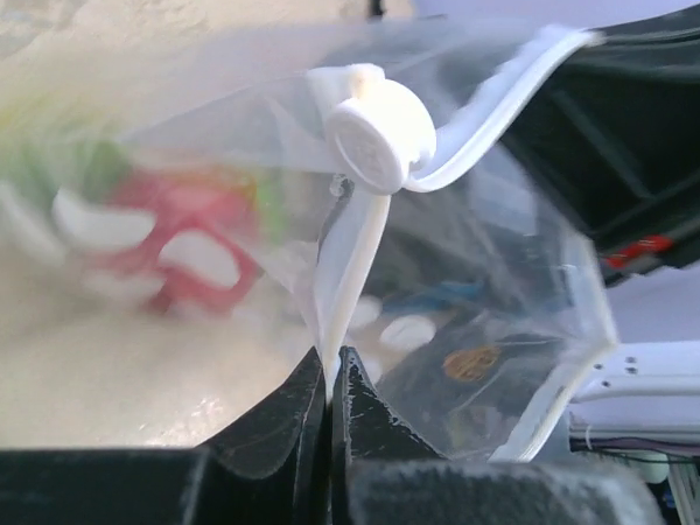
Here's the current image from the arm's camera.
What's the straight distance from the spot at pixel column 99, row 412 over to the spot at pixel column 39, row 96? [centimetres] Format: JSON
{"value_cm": 22}
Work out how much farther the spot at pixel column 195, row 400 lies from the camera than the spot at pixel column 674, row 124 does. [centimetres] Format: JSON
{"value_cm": 24}
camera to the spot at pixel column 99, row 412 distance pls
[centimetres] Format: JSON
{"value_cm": 34}
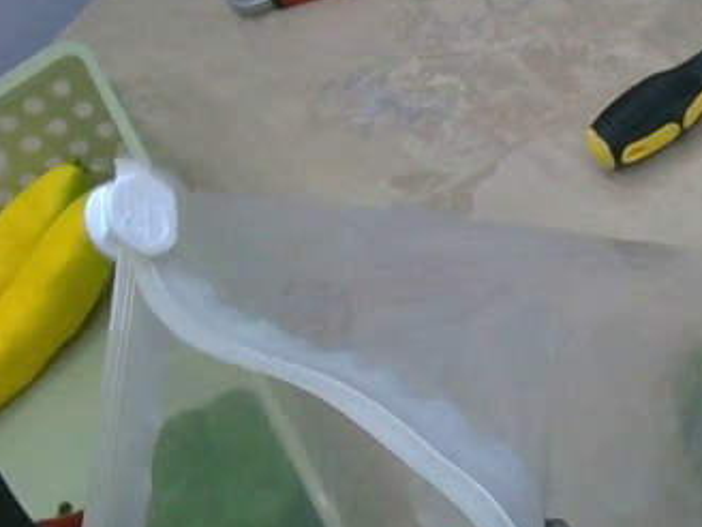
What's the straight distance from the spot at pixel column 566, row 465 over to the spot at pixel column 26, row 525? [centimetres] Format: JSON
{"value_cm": 21}
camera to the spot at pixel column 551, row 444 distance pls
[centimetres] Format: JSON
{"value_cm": 34}
